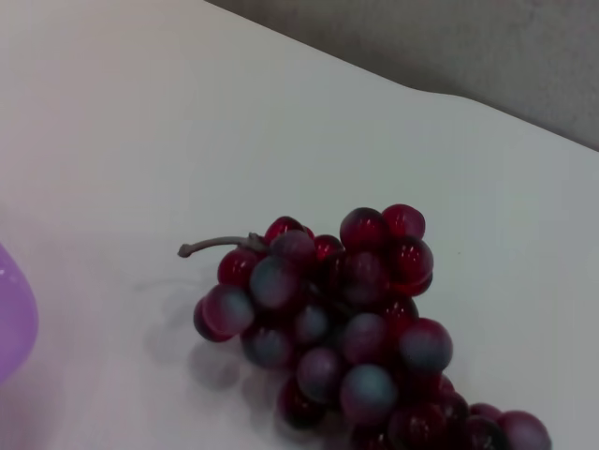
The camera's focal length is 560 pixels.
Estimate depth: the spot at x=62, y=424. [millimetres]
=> 216 mm
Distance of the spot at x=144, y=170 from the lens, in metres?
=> 0.314 m
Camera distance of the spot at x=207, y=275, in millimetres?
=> 275 mm
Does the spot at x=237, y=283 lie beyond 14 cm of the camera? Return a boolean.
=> true
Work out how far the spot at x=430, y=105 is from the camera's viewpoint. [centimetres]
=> 43.7 cm
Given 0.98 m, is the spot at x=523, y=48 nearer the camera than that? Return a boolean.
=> true
